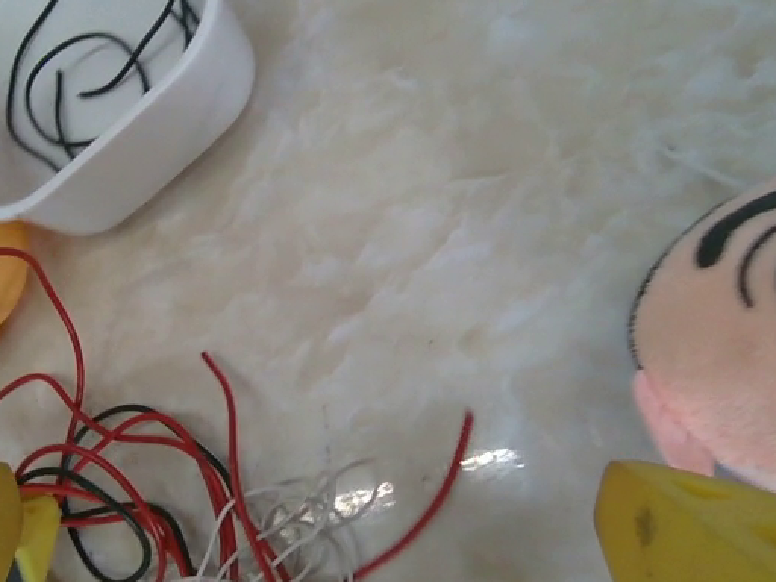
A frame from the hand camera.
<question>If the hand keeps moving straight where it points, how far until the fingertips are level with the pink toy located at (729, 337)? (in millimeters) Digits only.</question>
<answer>48</answer>
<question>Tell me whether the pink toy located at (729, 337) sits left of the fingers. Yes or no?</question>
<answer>no</answer>
